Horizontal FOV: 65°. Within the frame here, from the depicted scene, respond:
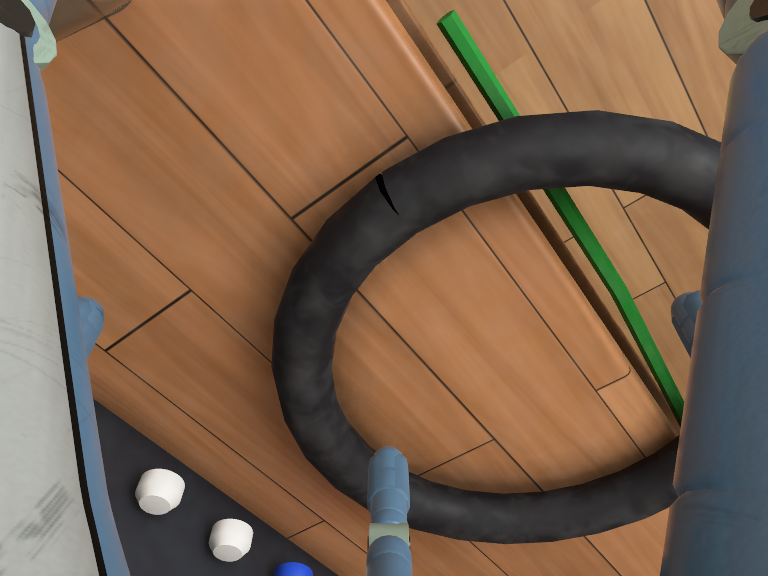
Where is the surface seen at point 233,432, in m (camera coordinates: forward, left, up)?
(0.648, 0.162, -0.155)

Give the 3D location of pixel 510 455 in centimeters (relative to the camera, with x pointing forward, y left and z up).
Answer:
(66.9, -14.1, -18.6)

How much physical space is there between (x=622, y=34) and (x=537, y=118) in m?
0.940

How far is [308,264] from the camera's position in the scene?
0.478 metres

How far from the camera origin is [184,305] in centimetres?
55.4

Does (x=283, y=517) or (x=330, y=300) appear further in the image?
(x=283, y=517)

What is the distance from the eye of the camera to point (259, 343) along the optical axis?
1.902 feet

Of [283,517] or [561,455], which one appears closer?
[561,455]

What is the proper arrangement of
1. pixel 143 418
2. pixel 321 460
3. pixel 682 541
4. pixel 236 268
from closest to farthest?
pixel 682 541
pixel 236 268
pixel 321 460
pixel 143 418

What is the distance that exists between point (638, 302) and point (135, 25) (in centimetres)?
143.2

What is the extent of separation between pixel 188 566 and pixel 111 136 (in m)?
0.425

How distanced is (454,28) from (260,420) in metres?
0.426

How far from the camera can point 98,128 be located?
1.515 feet

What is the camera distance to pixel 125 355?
587 mm

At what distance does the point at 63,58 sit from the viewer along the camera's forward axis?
0.433m

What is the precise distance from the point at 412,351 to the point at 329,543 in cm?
32.7

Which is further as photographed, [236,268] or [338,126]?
[236,268]

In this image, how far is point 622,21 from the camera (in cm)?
118.7

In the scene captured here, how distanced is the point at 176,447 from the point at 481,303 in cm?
37.1

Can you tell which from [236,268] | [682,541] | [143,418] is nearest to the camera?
[682,541]

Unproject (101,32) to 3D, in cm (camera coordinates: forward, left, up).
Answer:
(42.4, 19.9, 18.0)

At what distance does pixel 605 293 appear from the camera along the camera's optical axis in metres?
1.548

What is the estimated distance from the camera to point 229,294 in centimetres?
54.8
